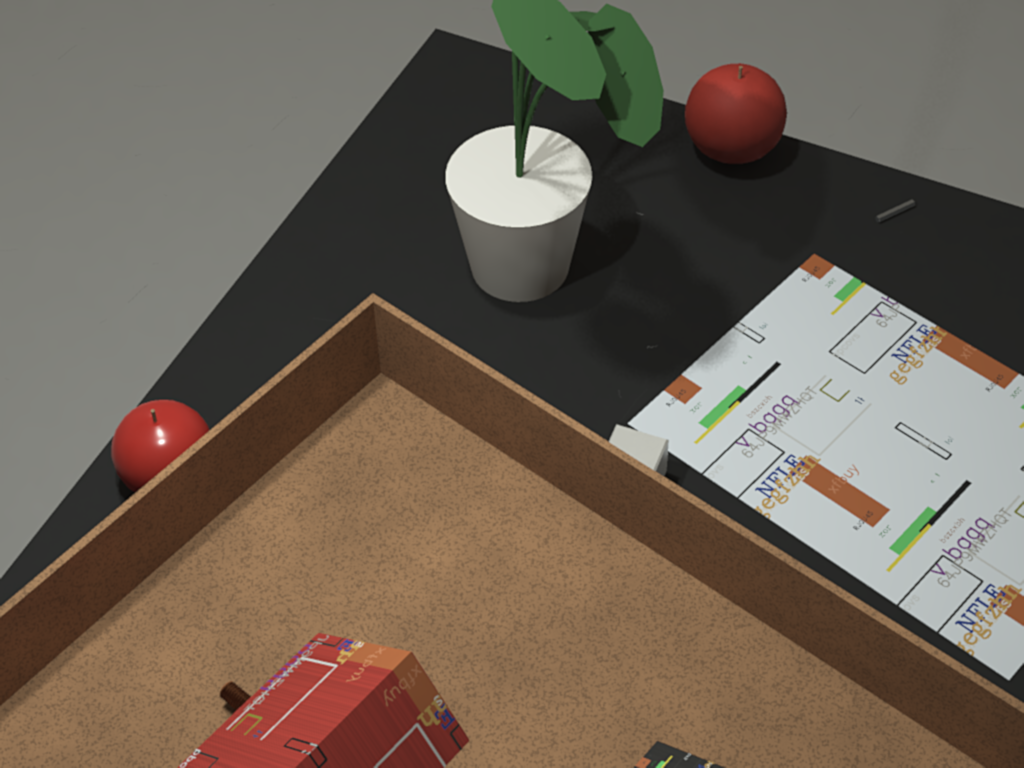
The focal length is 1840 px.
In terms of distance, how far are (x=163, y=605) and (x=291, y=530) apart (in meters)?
0.094

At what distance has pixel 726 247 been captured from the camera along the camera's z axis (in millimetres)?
1339

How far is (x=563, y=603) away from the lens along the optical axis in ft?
3.741

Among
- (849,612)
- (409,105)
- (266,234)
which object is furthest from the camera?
(266,234)

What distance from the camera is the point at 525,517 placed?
1.183 meters

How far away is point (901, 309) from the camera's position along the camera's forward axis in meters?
1.297

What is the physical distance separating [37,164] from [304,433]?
1389 millimetres

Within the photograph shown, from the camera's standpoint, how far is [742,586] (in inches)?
44.07

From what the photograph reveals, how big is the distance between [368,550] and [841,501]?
30.6 cm

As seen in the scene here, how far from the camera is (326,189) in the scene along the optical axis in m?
1.383

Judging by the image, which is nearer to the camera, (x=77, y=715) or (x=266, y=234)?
(x=77, y=715)

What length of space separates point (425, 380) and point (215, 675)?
0.802 ft

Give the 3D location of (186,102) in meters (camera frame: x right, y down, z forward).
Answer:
(-0.451, -0.390, 2.552)

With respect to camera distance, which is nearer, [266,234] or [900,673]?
[900,673]

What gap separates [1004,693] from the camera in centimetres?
101.3

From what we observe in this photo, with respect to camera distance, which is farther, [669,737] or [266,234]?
[266,234]

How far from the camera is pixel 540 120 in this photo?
1.429 metres

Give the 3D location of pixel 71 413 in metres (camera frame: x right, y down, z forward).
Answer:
(-0.525, 0.035, 2.197)

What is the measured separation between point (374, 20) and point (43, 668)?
1.697 m

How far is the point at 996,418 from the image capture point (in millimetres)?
1233

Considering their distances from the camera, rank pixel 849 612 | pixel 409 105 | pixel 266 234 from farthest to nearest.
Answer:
pixel 266 234 → pixel 409 105 → pixel 849 612

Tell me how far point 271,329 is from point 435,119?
9.56 inches

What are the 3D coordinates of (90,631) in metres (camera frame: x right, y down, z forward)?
(-0.259, 0.152, 1.132)
